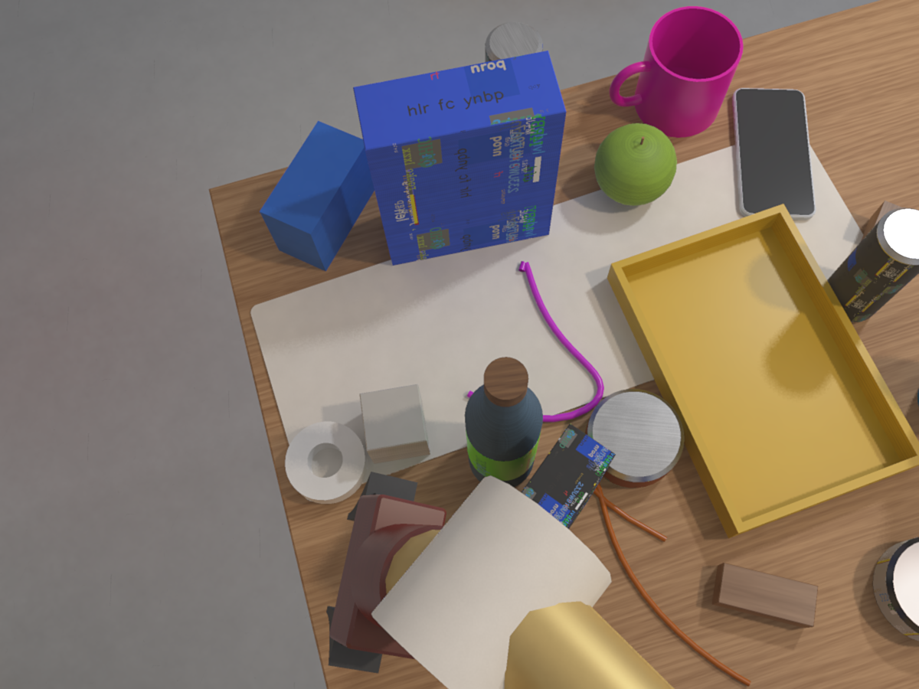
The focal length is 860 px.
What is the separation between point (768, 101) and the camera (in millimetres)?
903

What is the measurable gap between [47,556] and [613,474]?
1.296 meters

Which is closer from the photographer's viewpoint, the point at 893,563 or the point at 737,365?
the point at 893,563

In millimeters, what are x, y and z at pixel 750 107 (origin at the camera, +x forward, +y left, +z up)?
(901, -304, 248)

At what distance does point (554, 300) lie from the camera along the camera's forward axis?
2.757 ft

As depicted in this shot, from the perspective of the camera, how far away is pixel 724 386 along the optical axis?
801 millimetres

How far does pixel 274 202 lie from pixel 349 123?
1.202m

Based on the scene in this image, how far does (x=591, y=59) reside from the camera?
1.983m

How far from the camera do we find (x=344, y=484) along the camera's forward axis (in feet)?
2.506

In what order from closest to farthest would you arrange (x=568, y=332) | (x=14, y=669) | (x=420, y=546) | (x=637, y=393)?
(x=420, y=546) → (x=637, y=393) → (x=568, y=332) → (x=14, y=669)

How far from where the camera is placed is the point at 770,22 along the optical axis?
2.003 meters

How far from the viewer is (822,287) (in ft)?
2.631

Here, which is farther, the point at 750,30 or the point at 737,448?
the point at 750,30

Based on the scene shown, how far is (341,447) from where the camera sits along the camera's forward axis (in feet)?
2.546

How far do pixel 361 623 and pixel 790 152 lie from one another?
65.9 centimetres

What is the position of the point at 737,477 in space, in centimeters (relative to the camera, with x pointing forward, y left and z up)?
(77.1, -24.9, -11.9)

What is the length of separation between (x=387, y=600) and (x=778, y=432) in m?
0.528
